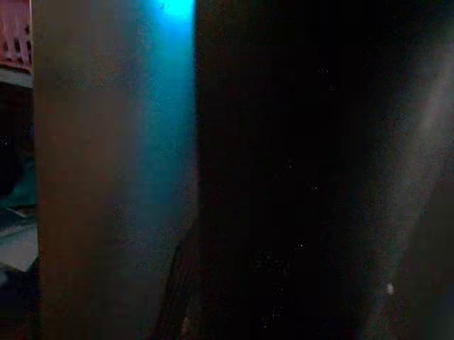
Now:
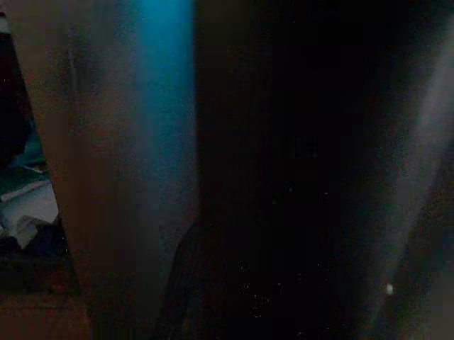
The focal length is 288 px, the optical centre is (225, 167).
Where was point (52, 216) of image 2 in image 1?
[29, 261]
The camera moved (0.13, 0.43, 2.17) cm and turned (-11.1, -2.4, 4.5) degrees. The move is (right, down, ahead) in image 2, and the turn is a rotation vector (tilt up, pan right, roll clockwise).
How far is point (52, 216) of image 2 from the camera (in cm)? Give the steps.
Match in image 1: (29, 261)
Lens distortion: small
Corrected for the turn = (29, 261) rotated by (11.1, 2.4, -4.5) degrees = (60, 214)
Parallax in x = 60 - 52 = 8 px, too small to triangulate
Estimated depth ≈ 58.8 cm
